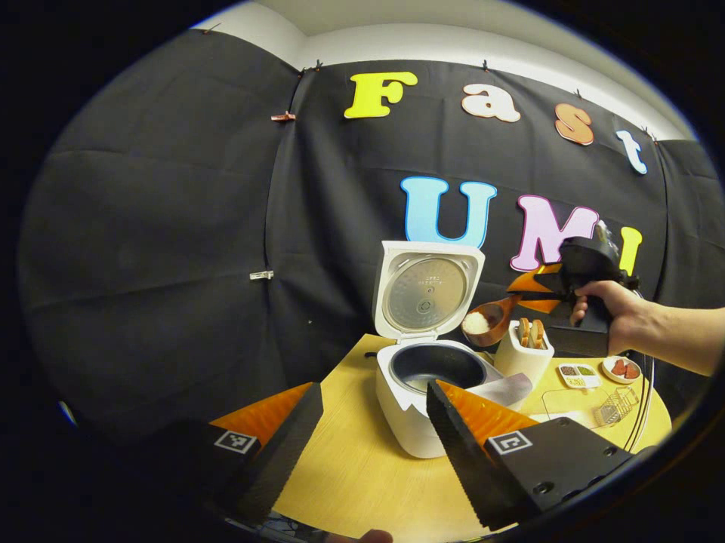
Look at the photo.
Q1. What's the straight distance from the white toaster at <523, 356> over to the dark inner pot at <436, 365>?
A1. 0.225 m

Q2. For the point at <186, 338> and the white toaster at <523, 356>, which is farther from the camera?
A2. the point at <186, 338>

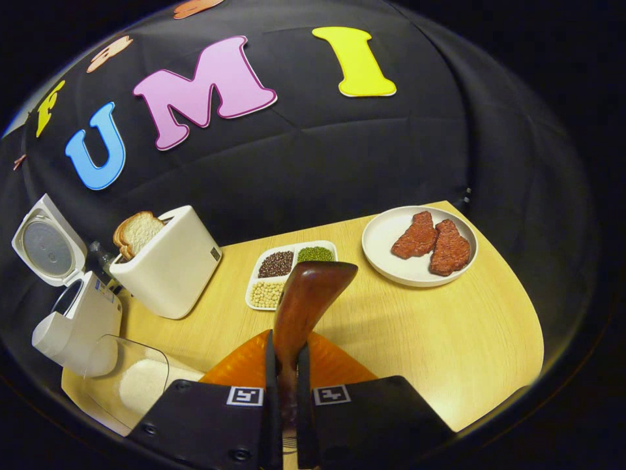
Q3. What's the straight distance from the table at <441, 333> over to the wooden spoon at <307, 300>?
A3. 0.216 m

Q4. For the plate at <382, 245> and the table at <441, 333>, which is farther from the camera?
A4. the plate

